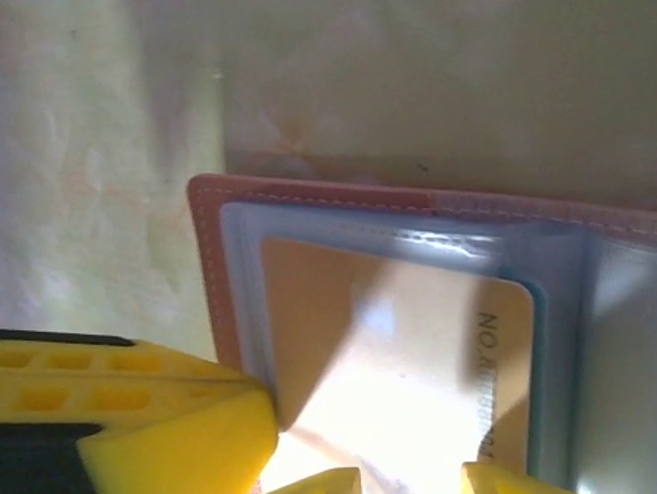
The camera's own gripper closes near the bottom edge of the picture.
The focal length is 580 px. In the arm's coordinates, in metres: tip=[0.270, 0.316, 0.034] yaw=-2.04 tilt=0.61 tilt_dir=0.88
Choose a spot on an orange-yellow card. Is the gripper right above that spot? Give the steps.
Orange-yellow card: pixel (396, 341)
Going straight down, the gripper lands at: (435, 467)
Offset right in the image ~ -0.007 m
Offset up in the image ~ 0.022 m
Image right, in the arm's axes = (cos(yaw), sin(yaw)) = (cos(-2.04), sin(-2.04)) = (-0.452, -0.892)
Image up, in the arm's axes = (-sin(yaw), cos(yaw)) = (0.892, -0.452)
Move = offset right * image right + offset up * image up = -0.007 * (-0.452, -0.892) + 0.022 * (0.892, -0.452) = (0.023, -0.004) m
New position = tip + move = (0.270, 0.316) + (0.023, -0.004) = (0.293, 0.312) m
Distance to move = sqrt(0.023**2 + (-0.004)**2) = 0.023 m
Lined up (within 0.02 m)? 0.023 >= 0.02, so no
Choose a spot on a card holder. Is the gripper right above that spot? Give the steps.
Card holder: pixel (221, 258)
Going straight down, the gripper lands at: (435, 467)
Offset right in the image ~ -0.058 m
Offset up in the image ~ 0.028 m
Image right, in the arm's axes = (cos(yaw), sin(yaw)) = (cos(-2.04), sin(-2.04)) = (-0.452, -0.892)
Image up, in the arm's axes = (-sin(yaw), cos(yaw)) = (0.892, -0.452)
Move = offset right * image right + offset up * image up = -0.058 * (-0.452, -0.892) + 0.028 * (0.892, -0.452) = (0.051, 0.039) m
New position = tip + move = (0.270, 0.316) + (0.051, 0.039) = (0.321, 0.355) m
Distance to move = sqrt(0.051**2 + 0.039**2) = 0.064 m
Lined up (within 0.02 m)? 0.064 >= 0.02, so no
